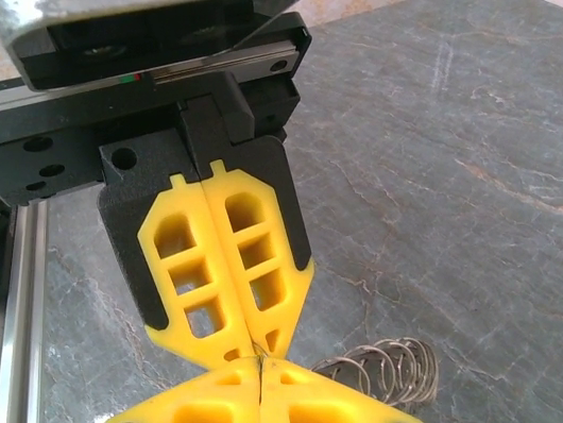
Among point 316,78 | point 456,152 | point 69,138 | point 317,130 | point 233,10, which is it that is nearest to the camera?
point 233,10

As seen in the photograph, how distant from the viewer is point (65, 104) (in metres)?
0.101

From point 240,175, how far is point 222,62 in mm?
36

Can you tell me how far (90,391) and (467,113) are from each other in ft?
1.422

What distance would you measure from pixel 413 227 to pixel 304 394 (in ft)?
0.963

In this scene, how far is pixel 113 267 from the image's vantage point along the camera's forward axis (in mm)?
349

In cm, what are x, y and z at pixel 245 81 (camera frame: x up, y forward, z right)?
(4.3, 13.7, -1.2)

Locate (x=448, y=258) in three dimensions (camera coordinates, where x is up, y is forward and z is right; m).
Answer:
(-0.036, 0.321, 0.128)

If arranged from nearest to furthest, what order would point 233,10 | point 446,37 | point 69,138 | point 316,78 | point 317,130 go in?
point 233,10
point 69,138
point 317,130
point 316,78
point 446,37

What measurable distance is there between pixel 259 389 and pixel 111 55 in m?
0.073

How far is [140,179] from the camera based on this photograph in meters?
0.106

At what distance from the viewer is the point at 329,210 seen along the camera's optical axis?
369mm

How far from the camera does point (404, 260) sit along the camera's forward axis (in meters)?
0.325

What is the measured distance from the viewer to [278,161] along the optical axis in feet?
0.396

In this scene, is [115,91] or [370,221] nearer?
[115,91]

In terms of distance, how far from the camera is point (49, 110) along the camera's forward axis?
10.0 cm

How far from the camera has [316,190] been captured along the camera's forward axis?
389 mm

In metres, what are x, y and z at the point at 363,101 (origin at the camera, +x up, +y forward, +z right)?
(0.126, 0.483, 0.094)

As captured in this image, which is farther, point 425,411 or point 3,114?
point 425,411

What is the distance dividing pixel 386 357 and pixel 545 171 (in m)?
0.237

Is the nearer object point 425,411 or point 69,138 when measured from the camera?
point 69,138

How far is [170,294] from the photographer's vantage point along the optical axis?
0.106m

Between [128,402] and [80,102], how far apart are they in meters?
0.231
